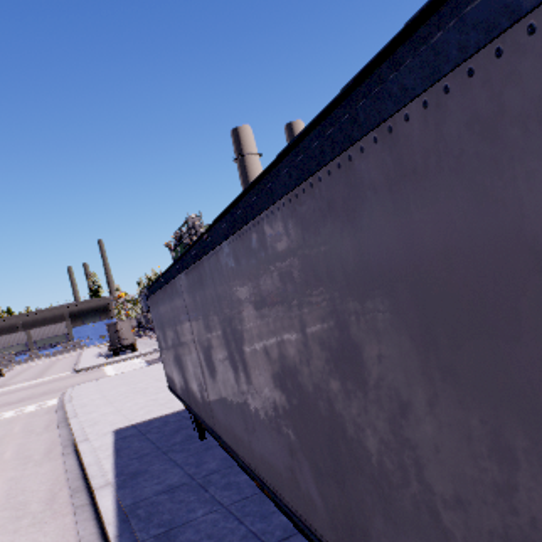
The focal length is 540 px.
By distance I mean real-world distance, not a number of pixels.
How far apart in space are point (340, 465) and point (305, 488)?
1033 millimetres

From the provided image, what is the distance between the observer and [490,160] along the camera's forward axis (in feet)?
4.99

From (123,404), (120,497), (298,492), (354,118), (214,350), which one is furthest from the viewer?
(123,404)

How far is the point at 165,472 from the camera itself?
34.5 feet

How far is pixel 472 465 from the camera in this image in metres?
1.90

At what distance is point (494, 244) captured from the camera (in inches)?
61.8

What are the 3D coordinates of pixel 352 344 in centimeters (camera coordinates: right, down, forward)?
(43, 38, 271)

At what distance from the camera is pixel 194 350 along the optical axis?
28.0 feet

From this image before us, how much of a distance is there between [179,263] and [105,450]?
7.74 meters

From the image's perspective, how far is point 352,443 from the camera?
299 centimetres

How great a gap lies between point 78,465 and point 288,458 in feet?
36.2

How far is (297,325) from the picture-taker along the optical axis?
11.5 ft

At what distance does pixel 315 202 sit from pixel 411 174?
0.92 m

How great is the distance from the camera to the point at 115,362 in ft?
163

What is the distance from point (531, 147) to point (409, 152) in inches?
22.5

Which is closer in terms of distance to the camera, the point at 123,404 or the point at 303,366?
the point at 303,366

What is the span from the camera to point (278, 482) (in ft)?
16.3

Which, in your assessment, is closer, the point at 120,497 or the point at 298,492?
the point at 298,492

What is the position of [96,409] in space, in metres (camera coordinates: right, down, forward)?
(-6.61, 5.43, 21.29)

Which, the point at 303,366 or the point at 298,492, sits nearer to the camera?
the point at 303,366

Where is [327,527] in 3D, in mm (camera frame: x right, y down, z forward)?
(422, 1880, 3802)

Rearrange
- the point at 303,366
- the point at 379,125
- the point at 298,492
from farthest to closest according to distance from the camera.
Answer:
the point at 298,492
the point at 303,366
the point at 379,125

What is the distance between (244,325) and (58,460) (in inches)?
499
